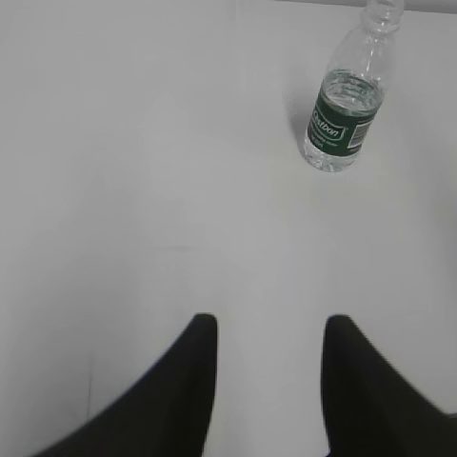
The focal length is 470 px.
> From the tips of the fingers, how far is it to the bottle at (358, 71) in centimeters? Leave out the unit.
32
